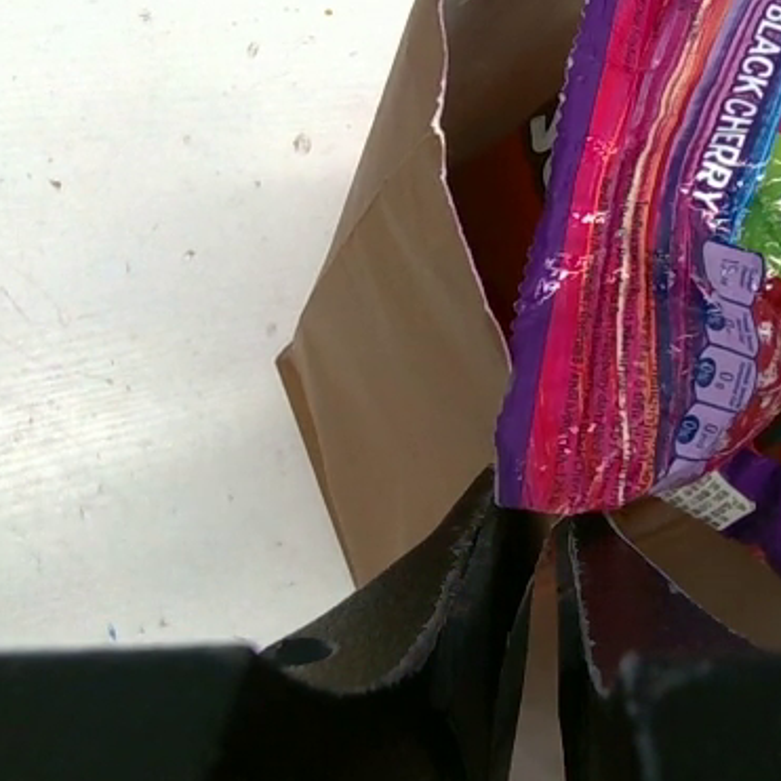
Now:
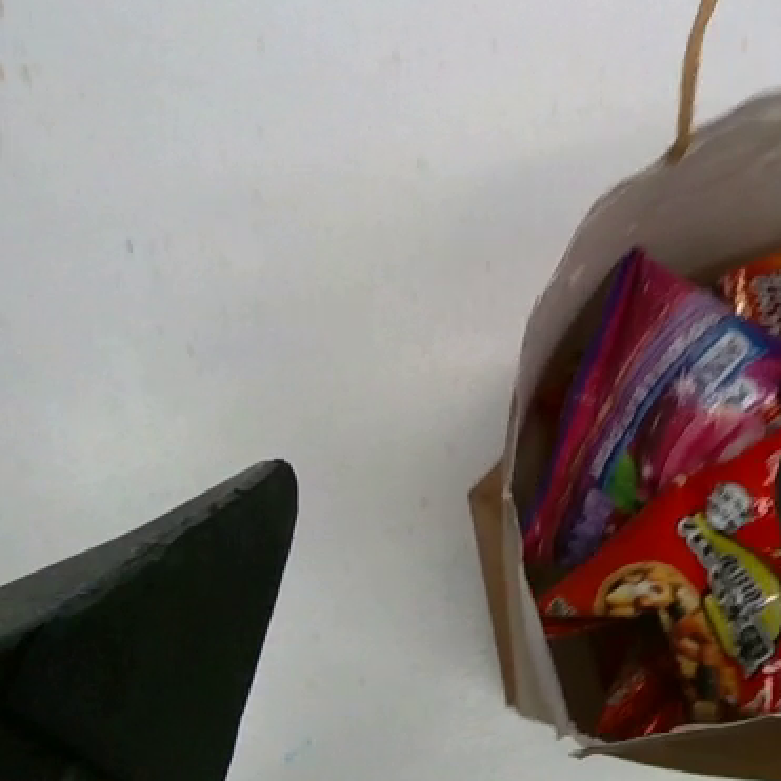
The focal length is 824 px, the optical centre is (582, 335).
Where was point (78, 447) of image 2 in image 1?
out of view
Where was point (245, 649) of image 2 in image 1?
on the gripper
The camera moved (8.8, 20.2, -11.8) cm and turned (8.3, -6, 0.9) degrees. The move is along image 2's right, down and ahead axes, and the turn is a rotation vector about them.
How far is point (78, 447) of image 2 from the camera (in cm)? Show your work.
In image 1: out of view, so can't triangulate
Estimated depth ≈ 41.2 cm
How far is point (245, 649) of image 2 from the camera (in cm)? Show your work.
In image 1: it moves with the camera, so can't triangulate
Estimated depth ≈ 12.4 cm
